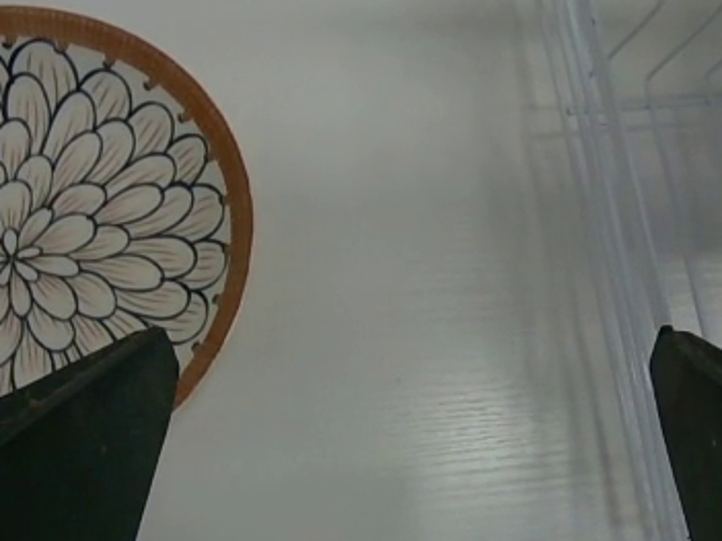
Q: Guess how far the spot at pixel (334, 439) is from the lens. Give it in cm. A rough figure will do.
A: roughly 34 cm
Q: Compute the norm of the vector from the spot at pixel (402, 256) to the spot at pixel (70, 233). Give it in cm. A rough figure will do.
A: roughly 14 cm
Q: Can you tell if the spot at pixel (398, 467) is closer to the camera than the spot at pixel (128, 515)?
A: no
